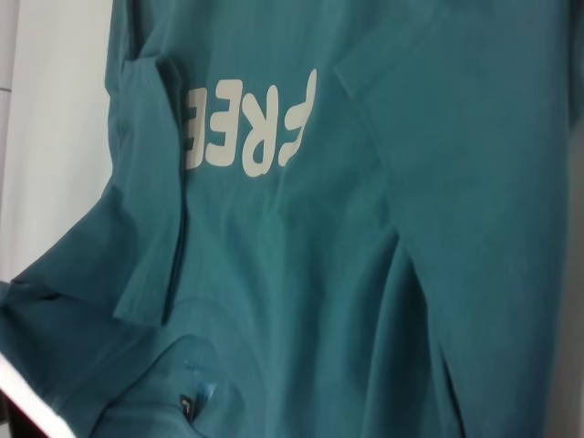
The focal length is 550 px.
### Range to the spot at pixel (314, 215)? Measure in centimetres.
about 26.5 centimetres

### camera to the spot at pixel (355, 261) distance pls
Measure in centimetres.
about 24.4 centimetres

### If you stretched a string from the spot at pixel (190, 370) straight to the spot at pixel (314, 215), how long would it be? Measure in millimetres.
about 160 millimetres

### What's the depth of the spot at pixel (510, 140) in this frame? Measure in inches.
about 7.5 inches

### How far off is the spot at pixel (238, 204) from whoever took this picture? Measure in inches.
about 12.8 inches

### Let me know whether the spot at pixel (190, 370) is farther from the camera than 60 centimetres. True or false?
false

